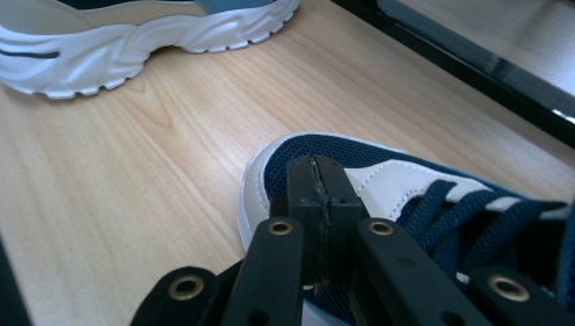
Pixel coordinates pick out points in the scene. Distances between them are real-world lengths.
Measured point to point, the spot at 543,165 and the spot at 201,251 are 203 millimetres apart.
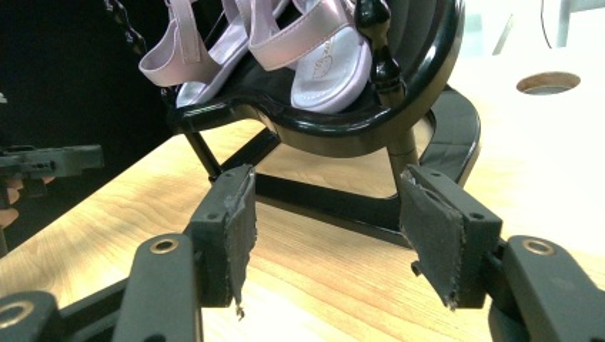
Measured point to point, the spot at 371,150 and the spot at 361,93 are 34 millimetres apart.
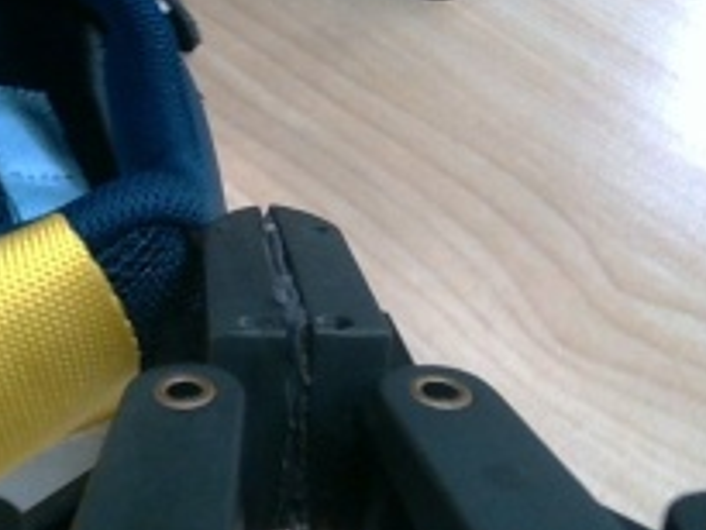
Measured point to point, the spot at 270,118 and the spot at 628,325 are 112 millimetres apart.
